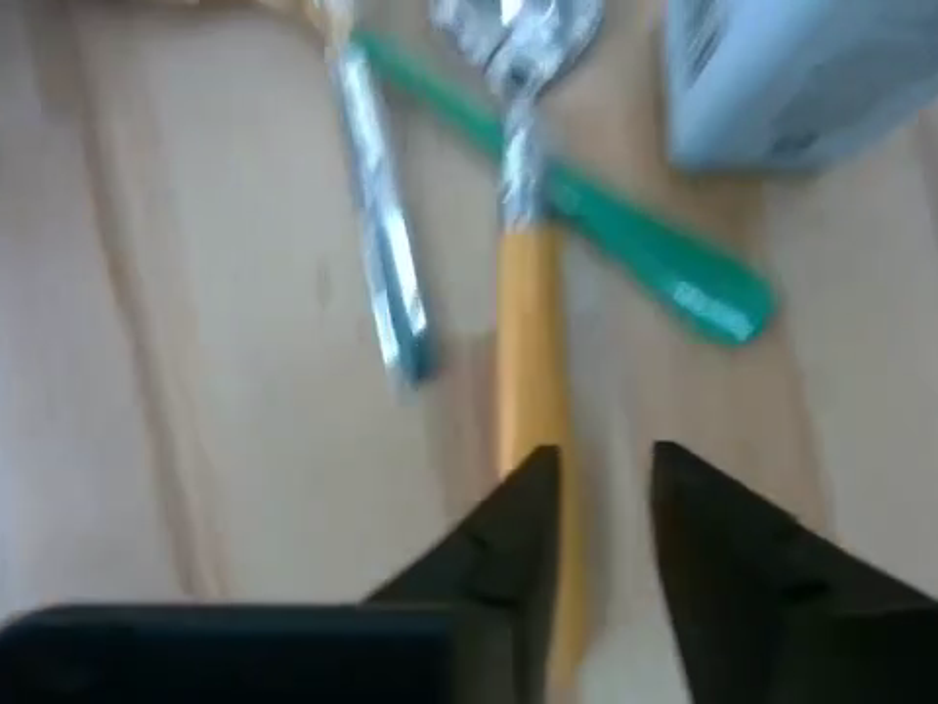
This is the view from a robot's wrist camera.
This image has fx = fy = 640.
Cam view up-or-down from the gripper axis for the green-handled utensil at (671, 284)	up
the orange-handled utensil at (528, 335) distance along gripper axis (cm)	3.2
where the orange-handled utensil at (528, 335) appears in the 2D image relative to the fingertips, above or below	above
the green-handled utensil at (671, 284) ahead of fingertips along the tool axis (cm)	4.1
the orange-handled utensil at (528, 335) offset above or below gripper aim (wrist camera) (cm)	1.4 up
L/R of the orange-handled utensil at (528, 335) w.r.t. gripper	left
